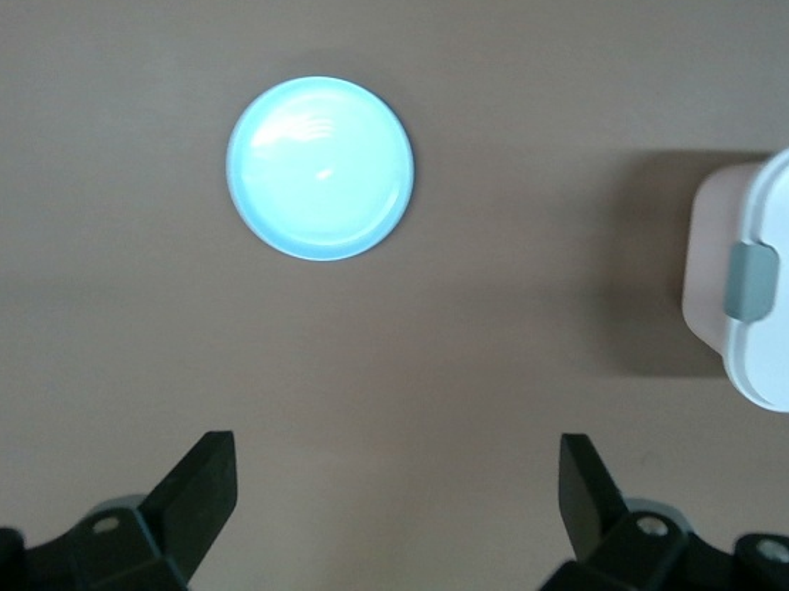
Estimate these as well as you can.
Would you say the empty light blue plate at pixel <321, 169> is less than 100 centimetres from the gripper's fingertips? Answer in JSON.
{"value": true}

